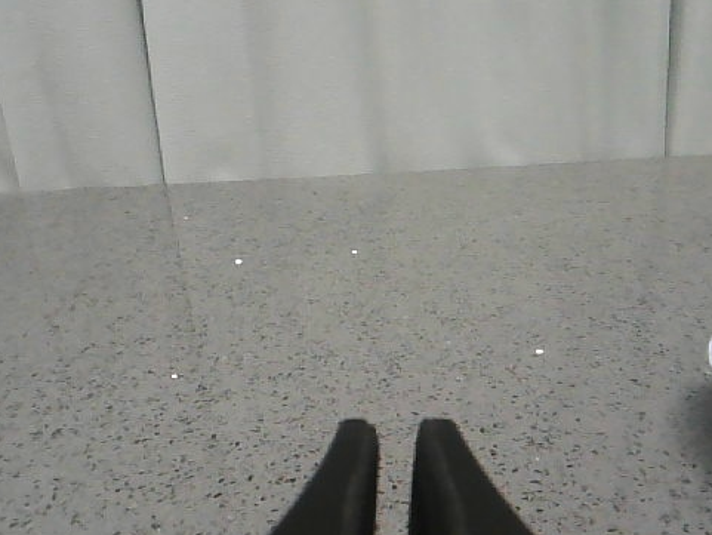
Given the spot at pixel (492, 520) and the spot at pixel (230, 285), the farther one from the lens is the spot at pixel (230, 285).
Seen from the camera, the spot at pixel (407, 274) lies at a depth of 17 inches.
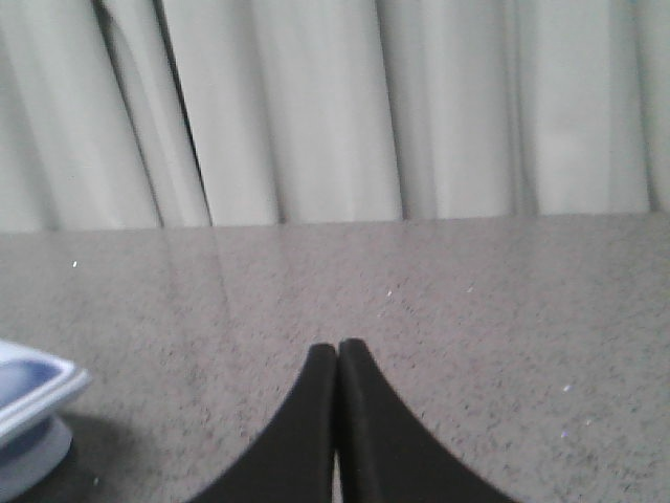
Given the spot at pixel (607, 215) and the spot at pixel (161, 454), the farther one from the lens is the spot at pixel (607, 215).
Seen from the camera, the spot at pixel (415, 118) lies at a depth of 25 inches.
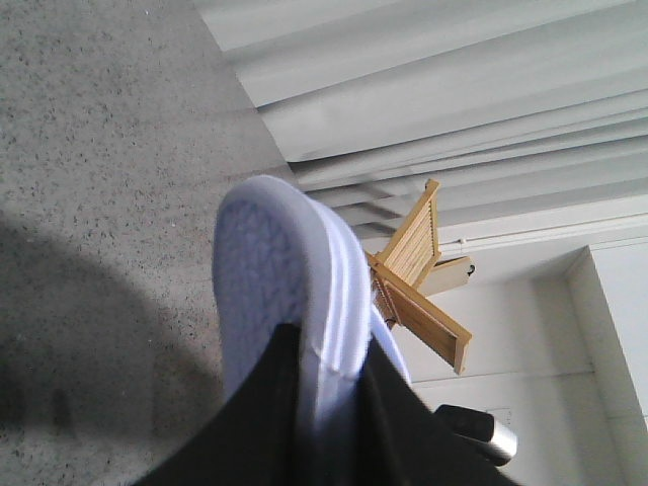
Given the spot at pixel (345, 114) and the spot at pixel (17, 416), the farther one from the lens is the spot at pixel (345, 114).
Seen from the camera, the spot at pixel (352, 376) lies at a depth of 4 inches.
